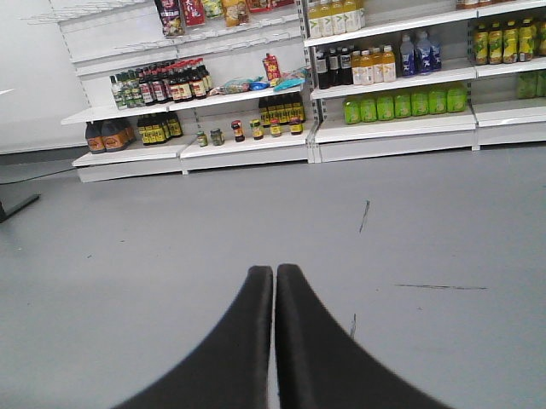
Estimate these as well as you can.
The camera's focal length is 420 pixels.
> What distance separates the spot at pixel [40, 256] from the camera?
~2.24 m
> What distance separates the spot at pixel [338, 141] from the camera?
~2.53 m
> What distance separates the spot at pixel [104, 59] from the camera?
~3.15 m
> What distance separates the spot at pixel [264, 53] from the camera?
~2.82 m
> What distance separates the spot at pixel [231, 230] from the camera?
~2.07 m
